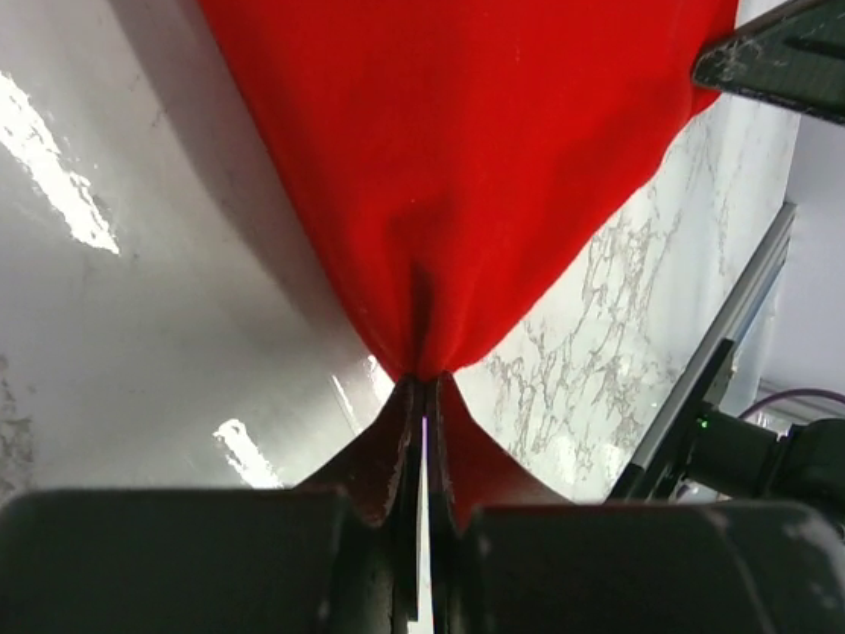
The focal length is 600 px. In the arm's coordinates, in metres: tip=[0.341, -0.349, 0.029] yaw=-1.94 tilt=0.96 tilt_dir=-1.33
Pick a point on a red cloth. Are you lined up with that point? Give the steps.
Red cloth: at (461, 102)
Where the gripper would land if lowered vertically: (370, 363)
Error right in the image ≈ 0.017 m
Error up in the image ≈ 0.066 m
Image right, in the arm's axes = (cos(yaw), sin(yaw)) = (cos(-1.94), sin(-1.94)) = (-0.361, -0.933)
Image up, in the arm's axes = (-sin(yaw), cos(yaw)) = (0.933, -0.361)
Move = error right * image right + error up * image up = 0.017 * (-0.361, -0.933) + 0.066 * (0.933, -0.361) = (0.055, -0.040) m
Goal = tip + move = (0.341, -0.349) + (0.055, -0.040) = (0.396, -0.389) m
Length of the move = sqrt(0.055^2 + (-0.040)^2) = 0.068 m
Lined up (within 0.02 m)? 0.068 >= 0.02, so no
